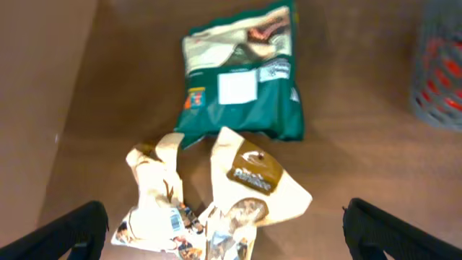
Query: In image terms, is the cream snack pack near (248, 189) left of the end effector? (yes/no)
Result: No.
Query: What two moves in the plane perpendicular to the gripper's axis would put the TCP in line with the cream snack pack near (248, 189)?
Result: Right 2.3 centimeters / down 13.0 centimeters.
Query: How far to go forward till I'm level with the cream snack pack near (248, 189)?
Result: ~16.8 centimeters.
